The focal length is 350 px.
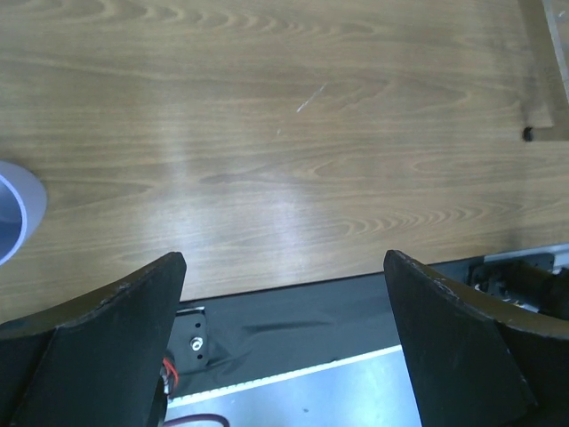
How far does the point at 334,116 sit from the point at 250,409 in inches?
15.19

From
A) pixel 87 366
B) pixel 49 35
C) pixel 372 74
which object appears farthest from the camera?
pixel 372 74

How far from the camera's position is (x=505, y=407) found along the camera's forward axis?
0.070 meters

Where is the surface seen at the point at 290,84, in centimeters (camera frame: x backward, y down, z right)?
(-38.8, -14.8, 0.3)

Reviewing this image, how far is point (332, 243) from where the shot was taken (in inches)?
17.63

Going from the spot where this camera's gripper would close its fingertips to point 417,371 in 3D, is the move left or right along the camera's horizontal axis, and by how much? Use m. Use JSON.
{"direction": "right", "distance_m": 0.044}

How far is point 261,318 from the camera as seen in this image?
1.409ft

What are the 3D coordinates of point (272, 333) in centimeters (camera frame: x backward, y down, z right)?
(-43.9, 14.8, -1.9)

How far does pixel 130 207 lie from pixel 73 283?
0.094 meters

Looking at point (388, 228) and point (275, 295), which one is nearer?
point (275, 295)

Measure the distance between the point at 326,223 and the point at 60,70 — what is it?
318 millimetres

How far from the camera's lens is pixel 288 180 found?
409 mm

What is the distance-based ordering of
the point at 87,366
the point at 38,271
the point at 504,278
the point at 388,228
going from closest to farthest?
the point at 87,366 < the point at 38,271 < the point at 388,228 < the point at 504,278

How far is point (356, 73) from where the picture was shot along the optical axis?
41.5cm

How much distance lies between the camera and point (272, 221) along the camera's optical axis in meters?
0.412

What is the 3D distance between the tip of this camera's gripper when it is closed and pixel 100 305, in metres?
0.077

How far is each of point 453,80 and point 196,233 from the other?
0.395 m

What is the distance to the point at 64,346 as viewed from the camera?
0.069 m

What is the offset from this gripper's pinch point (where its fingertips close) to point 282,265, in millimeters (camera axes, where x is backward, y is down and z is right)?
(-278, 43, -5)

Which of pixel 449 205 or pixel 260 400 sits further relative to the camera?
pixel 449 205

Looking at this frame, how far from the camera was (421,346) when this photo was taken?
0.108 metres

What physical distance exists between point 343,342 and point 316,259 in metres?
0.134

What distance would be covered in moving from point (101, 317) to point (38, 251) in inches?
12.32

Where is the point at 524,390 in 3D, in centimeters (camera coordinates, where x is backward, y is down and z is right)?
(-6.3, 3.2, 4.3)

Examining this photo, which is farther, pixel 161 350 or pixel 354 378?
pixel 354 378

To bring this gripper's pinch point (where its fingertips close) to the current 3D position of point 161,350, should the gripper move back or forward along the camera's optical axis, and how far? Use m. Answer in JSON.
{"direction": "back", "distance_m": 0.028}

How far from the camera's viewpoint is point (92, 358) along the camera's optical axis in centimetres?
7.9
